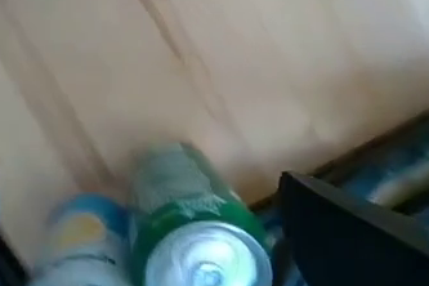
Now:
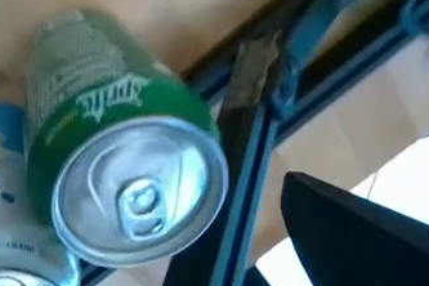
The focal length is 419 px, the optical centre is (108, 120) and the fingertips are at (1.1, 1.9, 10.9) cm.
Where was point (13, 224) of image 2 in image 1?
[113, 277]
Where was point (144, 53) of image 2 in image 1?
[224, 183]
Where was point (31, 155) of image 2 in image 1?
[139, 233]
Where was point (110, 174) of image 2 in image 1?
[190, 257]
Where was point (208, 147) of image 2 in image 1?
[260, 252]
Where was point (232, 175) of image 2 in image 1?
[275, 284]
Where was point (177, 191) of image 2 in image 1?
[234, 279]
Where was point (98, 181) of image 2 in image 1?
[183, 260]
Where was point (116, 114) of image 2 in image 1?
[202, 217]
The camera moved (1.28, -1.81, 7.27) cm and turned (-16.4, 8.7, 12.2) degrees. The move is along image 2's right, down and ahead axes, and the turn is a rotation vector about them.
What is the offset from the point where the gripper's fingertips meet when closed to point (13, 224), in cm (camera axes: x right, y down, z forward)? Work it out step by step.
Match in image 1: (113, 277)
Lens distortion: small
Corrected for the turn = (113, 277) rotated by (16.4, -8.7, -12.2) degrees = (70, 154)
Parallax in y = 154 - 224 = -70 px
Pixels from centre = 154 - 120 = 34 px
Depth = (focal length * move down - pixels from centre * move ahead) / parallax = (419 * (-1.81) - 34 * 7.27) / (-70) = (-758.39 - 247.18) / (-70) = -1005.57 / (-70) = 14.4 cm
Right of the camera = (x - centre x) * depth / focal length = (13 - 108) * 14.4 / 419 = -3.3 cm
Down from the camera = (y - centre y) * depth / focal length = (224 - 120) * 14.4 / 419 = 3.6 cm
Offset = (right, down, depth) - fingertips = (-3.3, 3.6, 14.4) - (1.1, 1.9, 10.9) = (-4.4, 1.7, 3.5) cm
If I closed now, would that point be between the fingertips? no
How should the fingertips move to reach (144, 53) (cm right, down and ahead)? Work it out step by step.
Match in image 1: (224, 183)
Lens distortion: small
Corrected for the turn = (224, 183) rotated by (16.4, -8.7, -12.2) degrees = (156, 44)
Parallax in x = 156 - 144 = 12 px
Pixels from centre = 156 - 108 = 48 px
Depth = (focal length * move right - pixels from centre * move ahead) / parallax = (419 * 1.28 - 48 * 7.27) / 12 = (536.32 - 348.96) / 12 = 187.36 / 12 = 15.6 cm
Right of the camera = (x - centre x) * depth / focal length = (144 - 108) * 15.6 / 419 = 1.3 cm
Down from the camera = (y - centre y) * depth / focal length = (53 - 120) * 15.6 / 419 = -2.5 cm
Offset = (right, down, depth) - fingertips = (1.3, -2.5, 15.6) - (1.1, 1.9, 10.9) = (0.2, -4.4, 4.7) cm
If I closed now, would that point be between the fingertips? no
